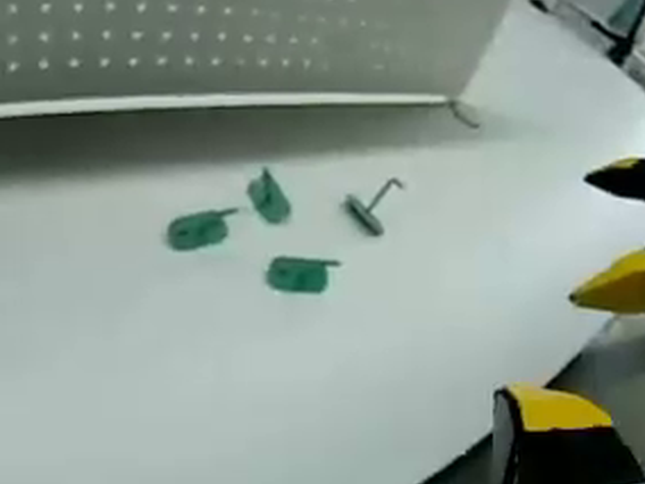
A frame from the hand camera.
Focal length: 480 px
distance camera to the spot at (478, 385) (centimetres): 34.2
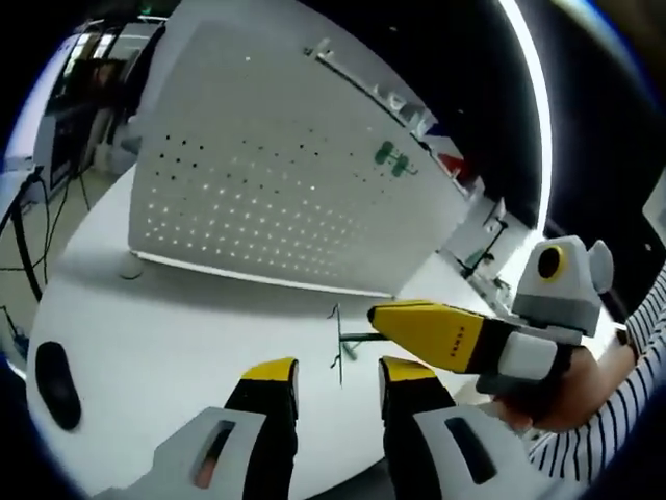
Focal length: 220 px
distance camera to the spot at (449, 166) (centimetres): 381.0
